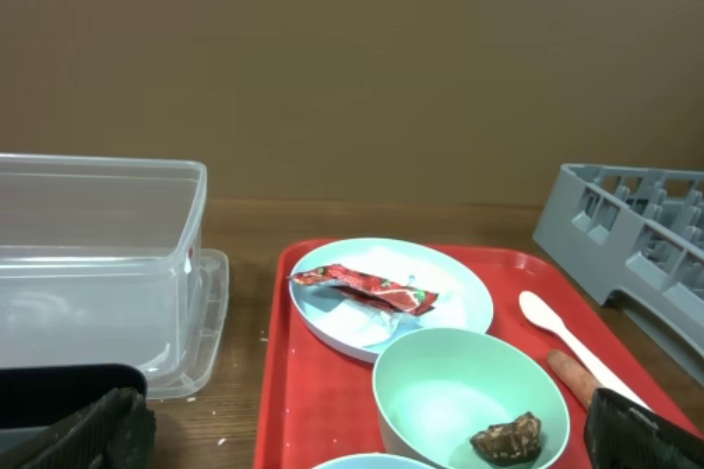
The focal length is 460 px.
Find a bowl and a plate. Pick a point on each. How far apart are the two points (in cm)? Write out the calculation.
Bowl: pixel (457, 383), depth ≈ 33.1 cm
Plate: pixel (411, 264), depth ≈ 46.3 cm
Difference in the image plane ≈ 8.6 cm
Depth difference = 46.3 − 33.1 = 13.2 cm
Total distance = √(difference in the image plane² + depth difference²) = √(8.6² + 13.2²) = 15.8 cm
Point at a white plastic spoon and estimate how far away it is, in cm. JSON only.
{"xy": [538, 311], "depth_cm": 42.4}
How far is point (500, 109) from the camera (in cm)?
61.0
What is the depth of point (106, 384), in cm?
27.2
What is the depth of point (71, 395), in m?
0.27
